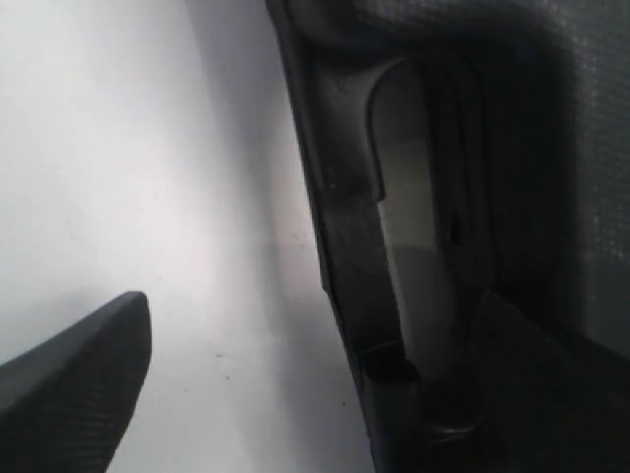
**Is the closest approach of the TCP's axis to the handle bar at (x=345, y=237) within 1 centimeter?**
no

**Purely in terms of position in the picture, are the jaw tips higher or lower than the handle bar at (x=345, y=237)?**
lower

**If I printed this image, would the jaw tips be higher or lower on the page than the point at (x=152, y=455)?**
higher

